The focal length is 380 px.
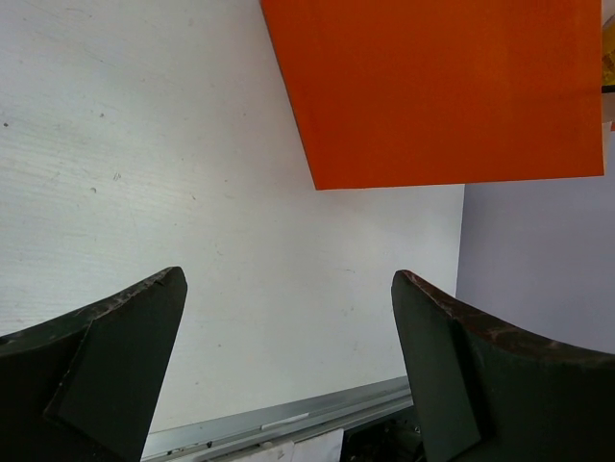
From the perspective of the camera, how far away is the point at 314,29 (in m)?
0.344

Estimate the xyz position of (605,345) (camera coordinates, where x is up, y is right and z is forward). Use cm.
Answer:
(-18.2, 50.4, 61.5)

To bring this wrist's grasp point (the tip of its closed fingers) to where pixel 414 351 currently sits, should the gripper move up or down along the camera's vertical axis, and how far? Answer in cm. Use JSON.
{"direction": "down", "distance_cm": 2.0}

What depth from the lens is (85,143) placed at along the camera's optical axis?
0.269 meters

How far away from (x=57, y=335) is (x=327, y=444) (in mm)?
459

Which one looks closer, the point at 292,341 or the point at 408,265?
the point at 292,341

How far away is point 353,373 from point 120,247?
34.7cm

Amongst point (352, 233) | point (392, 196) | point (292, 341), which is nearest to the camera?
point (292, 341)

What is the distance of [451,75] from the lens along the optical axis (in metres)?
0.283

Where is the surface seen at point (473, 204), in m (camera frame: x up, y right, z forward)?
(0.062, 0.358, 0.778)

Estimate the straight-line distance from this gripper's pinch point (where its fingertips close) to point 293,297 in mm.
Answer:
277

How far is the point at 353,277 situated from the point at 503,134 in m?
0.268

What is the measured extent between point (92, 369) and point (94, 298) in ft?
0.714

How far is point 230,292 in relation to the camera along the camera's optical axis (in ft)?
1.186

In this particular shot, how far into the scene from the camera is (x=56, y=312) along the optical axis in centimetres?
25.9

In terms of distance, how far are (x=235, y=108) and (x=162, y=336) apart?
0.915ft

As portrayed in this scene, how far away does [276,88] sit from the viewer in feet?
1.290

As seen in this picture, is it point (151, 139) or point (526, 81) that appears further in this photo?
point (151, 139)

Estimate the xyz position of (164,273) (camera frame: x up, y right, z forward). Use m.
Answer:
(-0.014, -0.048, 0.135)

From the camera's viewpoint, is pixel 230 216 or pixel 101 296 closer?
pixel 101 296

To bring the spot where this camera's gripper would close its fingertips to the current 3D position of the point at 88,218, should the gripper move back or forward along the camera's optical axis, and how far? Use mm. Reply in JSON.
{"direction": "forward", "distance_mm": 123}

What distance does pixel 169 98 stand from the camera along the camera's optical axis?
12.31 inches

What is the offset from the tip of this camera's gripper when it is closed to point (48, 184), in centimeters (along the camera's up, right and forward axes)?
(5.1, -16.6, 10.4)

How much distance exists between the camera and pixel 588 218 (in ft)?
2.118

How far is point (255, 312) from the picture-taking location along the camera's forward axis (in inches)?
15.10

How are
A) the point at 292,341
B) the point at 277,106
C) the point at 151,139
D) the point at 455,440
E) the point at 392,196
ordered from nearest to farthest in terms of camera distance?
the point at 455,440
the point at 151,139
the point at 277,106
the point at 292,341
the point at 392,196

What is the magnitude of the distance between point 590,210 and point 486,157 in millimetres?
500
